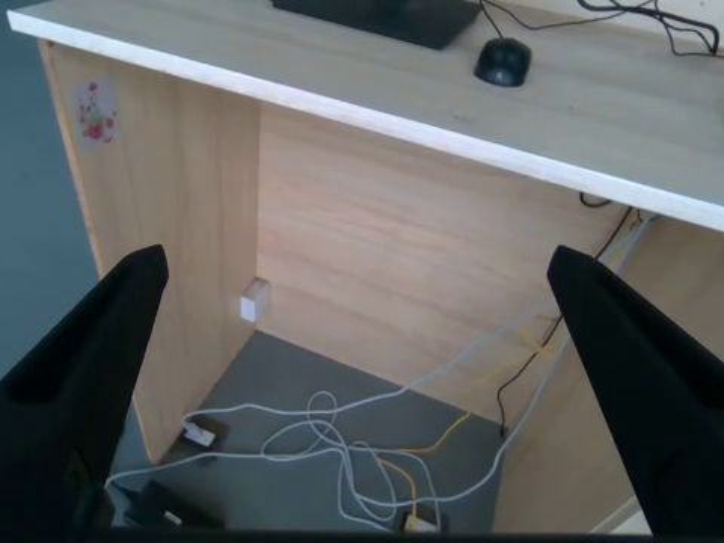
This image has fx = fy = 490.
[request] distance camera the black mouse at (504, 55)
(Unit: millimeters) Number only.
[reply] 482
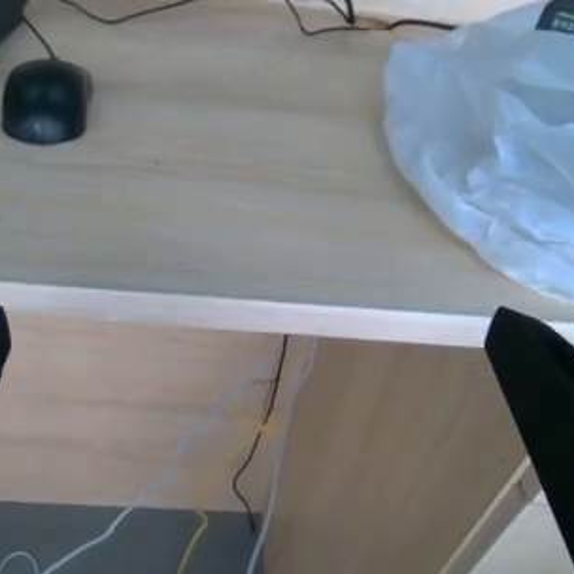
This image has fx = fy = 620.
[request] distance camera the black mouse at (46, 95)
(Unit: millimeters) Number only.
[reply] 387
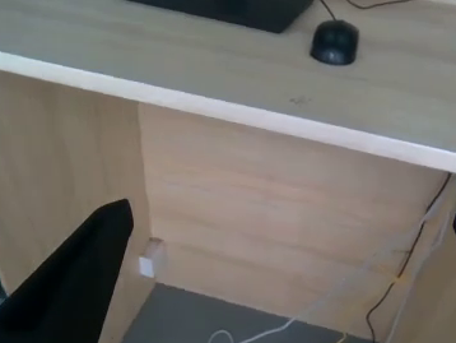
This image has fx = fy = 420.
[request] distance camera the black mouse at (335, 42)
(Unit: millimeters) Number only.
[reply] 453
